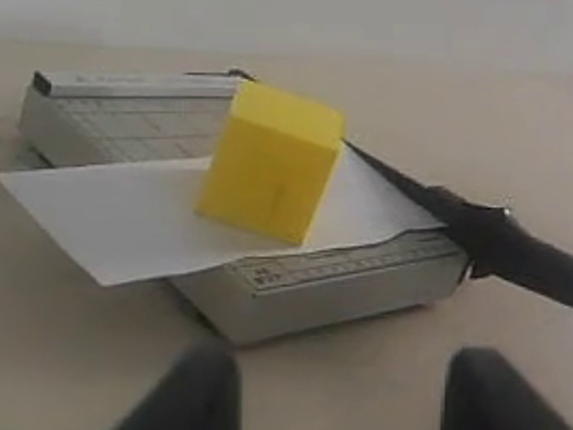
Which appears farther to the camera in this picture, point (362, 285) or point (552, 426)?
point (362, 285)

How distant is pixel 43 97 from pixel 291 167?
0.170 meters

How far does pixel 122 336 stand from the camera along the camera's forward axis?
50.0cm

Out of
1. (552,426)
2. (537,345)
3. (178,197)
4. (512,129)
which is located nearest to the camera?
(552,426)

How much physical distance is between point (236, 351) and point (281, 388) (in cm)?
3.1

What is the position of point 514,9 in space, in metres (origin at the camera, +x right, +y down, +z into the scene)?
(0.255, -0.229, 1.133)

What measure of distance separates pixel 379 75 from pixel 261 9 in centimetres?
14.4

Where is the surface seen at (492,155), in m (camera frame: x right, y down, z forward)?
(0.183, -0.053, 0.902)

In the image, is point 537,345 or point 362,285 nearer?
point 362,285

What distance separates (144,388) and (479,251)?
0.803 feet

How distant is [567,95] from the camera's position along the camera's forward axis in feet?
3.839

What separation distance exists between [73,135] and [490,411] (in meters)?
0.521

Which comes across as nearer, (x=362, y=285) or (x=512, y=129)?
(x=362, y=285)

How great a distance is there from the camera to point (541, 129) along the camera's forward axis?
1017 millimetres

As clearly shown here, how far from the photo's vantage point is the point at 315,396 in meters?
0.507

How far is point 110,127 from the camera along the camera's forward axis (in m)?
0.610

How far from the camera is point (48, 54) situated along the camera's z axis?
2.528ft

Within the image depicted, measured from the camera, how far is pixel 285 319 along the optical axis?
1.734 feet

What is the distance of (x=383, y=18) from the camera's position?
3.346 ft

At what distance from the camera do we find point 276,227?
0.554 metres

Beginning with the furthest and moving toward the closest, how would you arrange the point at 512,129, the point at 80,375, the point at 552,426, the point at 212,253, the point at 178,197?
1. the point at 512,129
2. the point at 178,197
3. the point at 212,253
4. the point at 80,375
5. the point at 552,426

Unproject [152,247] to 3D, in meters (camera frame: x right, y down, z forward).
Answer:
(-0.065, 0.015, 0.506)

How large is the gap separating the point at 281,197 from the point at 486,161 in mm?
378
